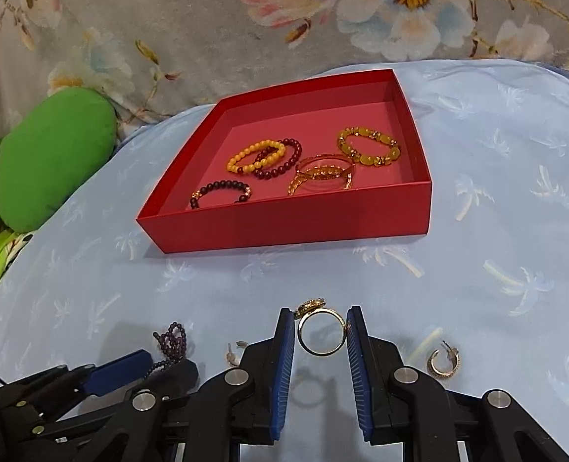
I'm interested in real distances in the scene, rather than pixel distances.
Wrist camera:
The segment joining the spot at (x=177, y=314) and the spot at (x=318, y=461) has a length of 147mm.
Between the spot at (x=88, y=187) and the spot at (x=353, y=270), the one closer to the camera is the spot at (x=353, y=270).
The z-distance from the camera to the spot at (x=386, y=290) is 184mm.
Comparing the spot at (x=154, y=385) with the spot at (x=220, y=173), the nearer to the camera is the spot at (x=154, y=385).
